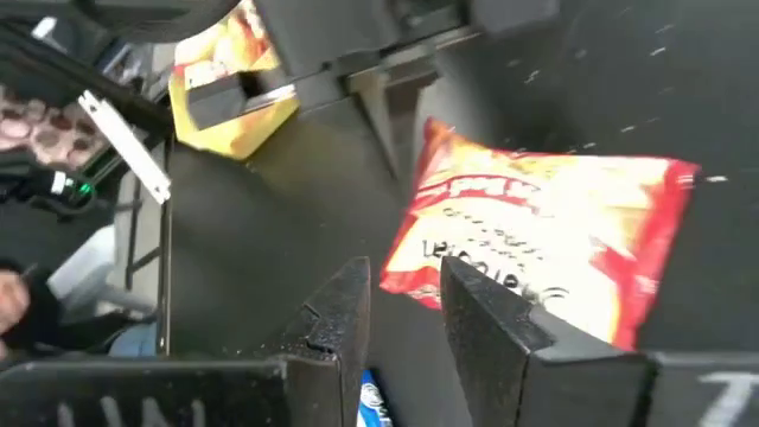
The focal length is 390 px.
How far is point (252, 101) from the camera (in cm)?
19.7
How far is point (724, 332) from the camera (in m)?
0.166
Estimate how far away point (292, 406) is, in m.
0.036
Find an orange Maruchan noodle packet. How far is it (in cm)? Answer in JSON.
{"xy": [560, 221], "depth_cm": 18.9}
